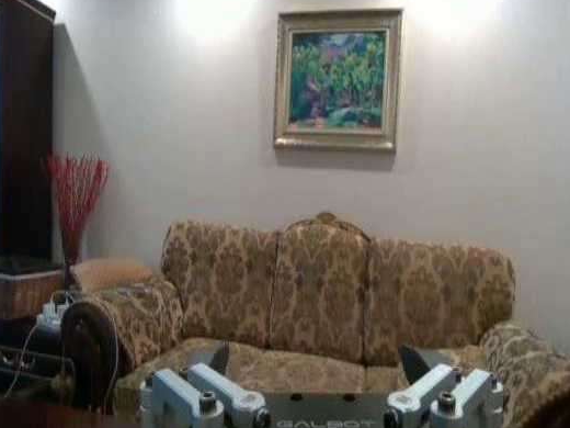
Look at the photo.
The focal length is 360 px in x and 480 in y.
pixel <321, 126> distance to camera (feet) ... 7.6
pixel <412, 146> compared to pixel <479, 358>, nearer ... pixel <479, 358>
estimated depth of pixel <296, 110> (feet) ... 7.7
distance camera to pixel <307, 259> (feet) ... 6.7
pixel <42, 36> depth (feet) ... 8.8
